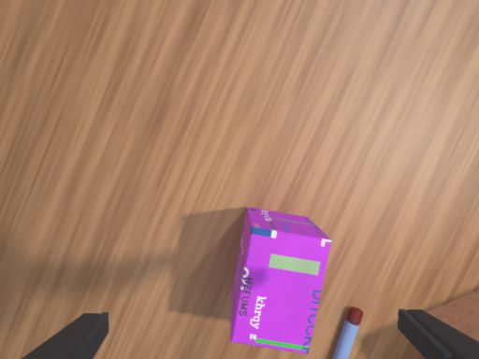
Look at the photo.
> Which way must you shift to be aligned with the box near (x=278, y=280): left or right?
right
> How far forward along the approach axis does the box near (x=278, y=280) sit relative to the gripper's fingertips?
6.6 cm
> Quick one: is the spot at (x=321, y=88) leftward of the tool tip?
nope
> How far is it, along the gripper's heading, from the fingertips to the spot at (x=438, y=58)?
12.7 cm
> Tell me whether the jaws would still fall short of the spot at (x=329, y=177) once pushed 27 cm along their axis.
nope
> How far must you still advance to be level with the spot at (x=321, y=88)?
12.9 cm
